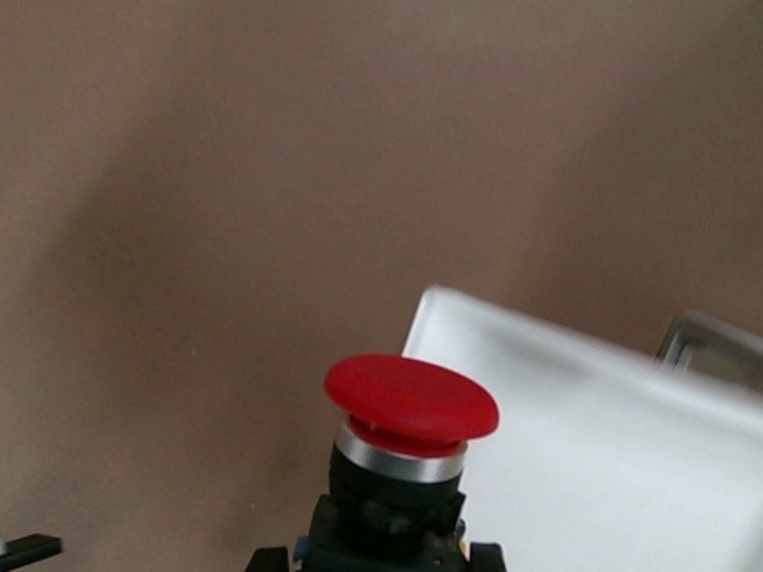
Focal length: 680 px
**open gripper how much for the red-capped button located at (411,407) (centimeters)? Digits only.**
3.7

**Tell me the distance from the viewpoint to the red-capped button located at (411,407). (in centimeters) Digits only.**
13.9

